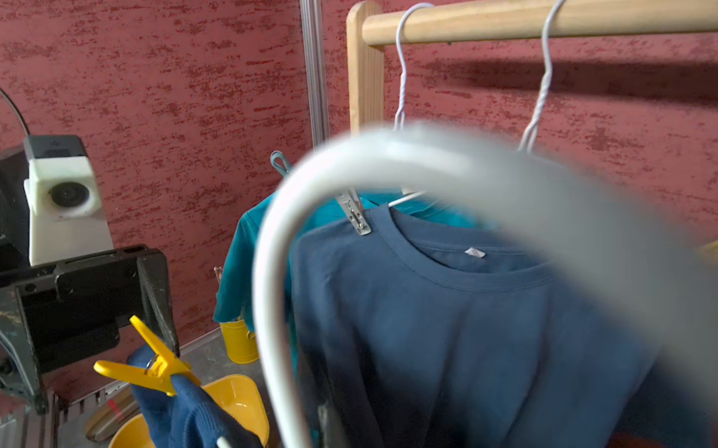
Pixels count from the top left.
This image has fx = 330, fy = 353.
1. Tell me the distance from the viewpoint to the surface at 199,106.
roughly 24.9 inches
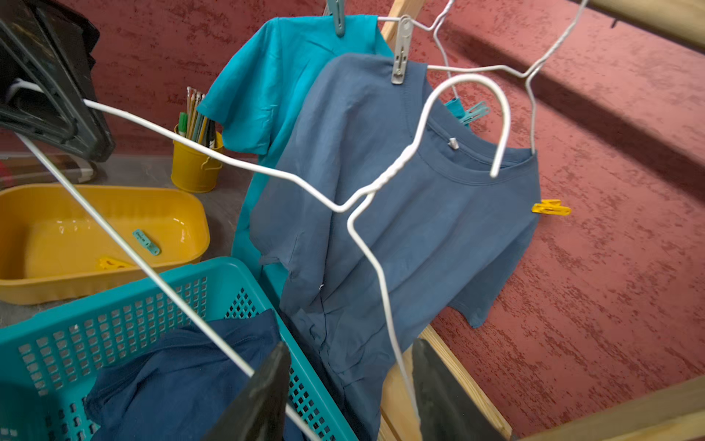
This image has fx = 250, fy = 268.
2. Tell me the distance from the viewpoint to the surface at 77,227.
roughly 15.7 inches
